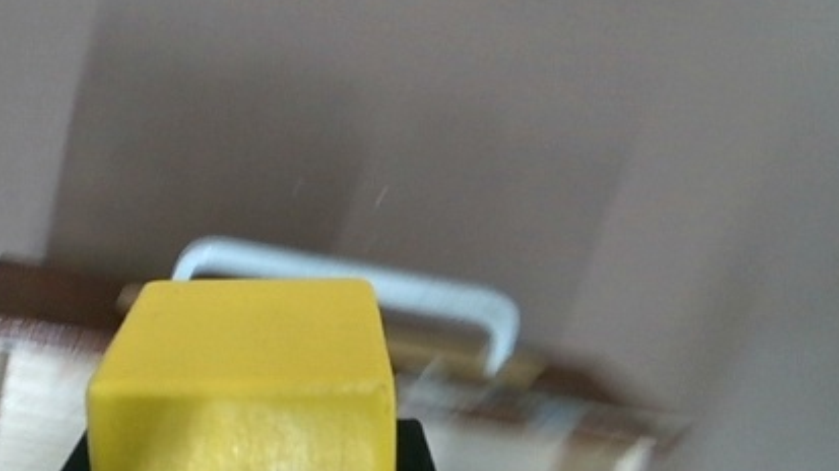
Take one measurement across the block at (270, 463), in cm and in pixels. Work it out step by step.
Actual span ≈ 4.8 cm
Opposite edges: (92, 466), (393, 461)
Span in pixels = sqrt((393 - 92)^2 + (466 - 461)^2) = 301 px
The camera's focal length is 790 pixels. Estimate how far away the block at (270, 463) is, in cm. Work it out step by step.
Distance = focal length * actual span / span in pixels = 790 * 4.8 / 301 = 12.6 cm
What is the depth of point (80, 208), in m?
0.471
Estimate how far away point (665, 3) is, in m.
0.492
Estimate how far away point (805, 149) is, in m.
0.534
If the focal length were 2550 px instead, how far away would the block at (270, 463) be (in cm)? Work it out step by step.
Distance = focal length * actual span / span in pixels = 2550 * 4.8 / 301 = 40.7 cm
